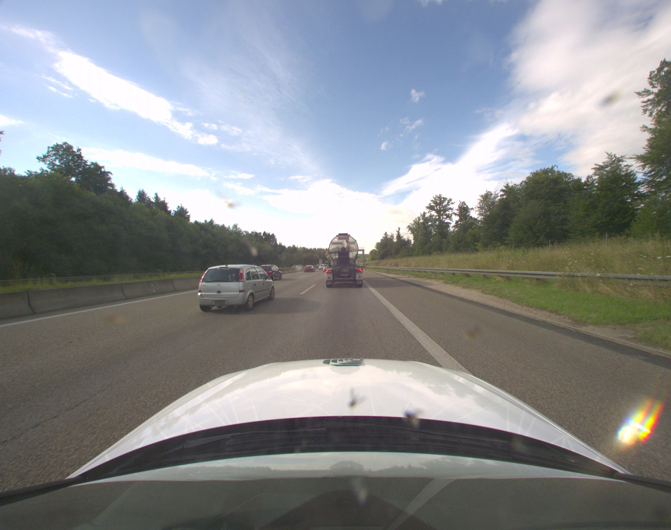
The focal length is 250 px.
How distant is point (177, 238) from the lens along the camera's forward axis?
163 ft

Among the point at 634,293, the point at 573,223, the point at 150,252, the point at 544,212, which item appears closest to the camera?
the point at 634,293

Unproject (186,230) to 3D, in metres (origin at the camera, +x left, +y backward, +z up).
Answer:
(32.63, -53.33, 7.01)

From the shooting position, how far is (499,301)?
9.07 meters

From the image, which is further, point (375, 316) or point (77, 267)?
point (77, 267)

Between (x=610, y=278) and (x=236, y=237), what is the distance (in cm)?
8019

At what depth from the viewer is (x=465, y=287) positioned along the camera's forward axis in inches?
546

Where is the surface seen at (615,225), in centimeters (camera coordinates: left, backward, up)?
(-3566, -3250, 486)

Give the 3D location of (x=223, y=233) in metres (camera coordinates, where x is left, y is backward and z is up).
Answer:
(31.45, -67.45, 8.09)

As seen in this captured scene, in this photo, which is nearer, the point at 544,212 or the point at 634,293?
the point at 634,293

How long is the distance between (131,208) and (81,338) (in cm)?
5037

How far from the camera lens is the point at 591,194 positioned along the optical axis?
117 ft

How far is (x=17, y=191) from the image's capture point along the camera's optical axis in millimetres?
24419

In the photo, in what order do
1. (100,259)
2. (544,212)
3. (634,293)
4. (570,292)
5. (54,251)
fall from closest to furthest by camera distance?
(634,293) < (570,292) < (54,251) < (100,259) < (544,212)

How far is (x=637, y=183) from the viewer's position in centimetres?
3758

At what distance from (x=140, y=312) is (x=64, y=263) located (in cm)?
3173

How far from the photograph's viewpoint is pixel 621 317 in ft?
18.5

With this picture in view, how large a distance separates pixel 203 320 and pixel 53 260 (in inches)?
1355

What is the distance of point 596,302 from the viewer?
277 inches

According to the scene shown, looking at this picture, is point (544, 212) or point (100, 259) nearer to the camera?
point (100, 259)

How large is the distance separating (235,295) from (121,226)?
137ft

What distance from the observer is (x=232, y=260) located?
70.8 m

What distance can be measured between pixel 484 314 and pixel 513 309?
1277 millimetres
